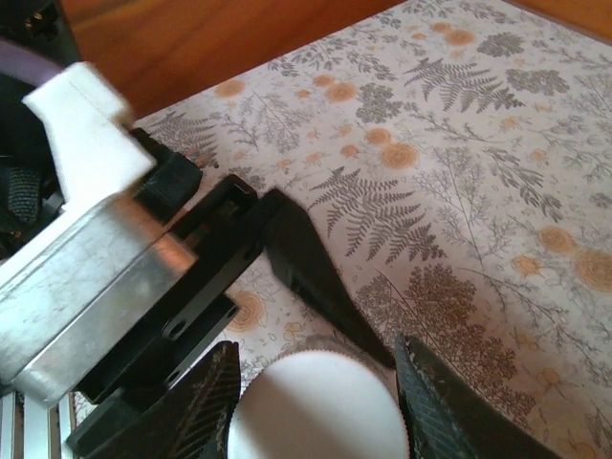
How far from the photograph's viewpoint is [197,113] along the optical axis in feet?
1.765

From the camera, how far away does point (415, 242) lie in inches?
13.74

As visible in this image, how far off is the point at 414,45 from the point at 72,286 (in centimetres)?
58.4

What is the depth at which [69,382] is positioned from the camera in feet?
0.256

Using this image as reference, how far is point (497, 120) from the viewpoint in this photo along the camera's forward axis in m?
0.423

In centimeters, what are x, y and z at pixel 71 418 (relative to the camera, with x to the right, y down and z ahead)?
(-19.7, 15.5, 30.7)

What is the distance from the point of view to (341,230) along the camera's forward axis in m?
0.371

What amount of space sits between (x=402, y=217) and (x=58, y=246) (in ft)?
1.077

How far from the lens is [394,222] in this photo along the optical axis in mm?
366

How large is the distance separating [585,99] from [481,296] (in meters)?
0.287

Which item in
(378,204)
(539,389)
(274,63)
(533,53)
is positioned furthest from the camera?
(274,63)

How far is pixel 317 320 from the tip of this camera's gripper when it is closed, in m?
0.230

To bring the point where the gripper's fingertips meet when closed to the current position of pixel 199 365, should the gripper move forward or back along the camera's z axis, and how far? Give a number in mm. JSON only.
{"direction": "back", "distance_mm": 20}

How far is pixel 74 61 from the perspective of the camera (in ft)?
0.424

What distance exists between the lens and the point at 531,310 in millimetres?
294

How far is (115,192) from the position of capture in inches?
3.11

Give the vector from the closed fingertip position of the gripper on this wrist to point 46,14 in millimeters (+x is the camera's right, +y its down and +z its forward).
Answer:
(-84, -101, 20)

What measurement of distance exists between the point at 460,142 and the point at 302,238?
1.099 ft

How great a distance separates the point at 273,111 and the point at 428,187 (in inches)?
9.53

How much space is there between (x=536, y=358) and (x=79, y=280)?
305 mm

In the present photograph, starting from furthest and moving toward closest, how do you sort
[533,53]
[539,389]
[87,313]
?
[533,53] → [539,389] → [87,313]

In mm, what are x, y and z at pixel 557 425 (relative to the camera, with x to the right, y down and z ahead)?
(168, 129, 247)

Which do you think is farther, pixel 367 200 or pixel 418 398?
pixel 367 200

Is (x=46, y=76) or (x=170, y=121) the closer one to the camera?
(x=46, y=76)

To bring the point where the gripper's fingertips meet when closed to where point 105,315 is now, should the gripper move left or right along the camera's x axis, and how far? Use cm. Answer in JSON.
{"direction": "left", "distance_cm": 4.6}

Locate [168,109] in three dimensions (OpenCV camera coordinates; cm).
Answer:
(-20.8, -18.6, 55.7)

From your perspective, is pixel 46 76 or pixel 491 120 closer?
pixel 46 76
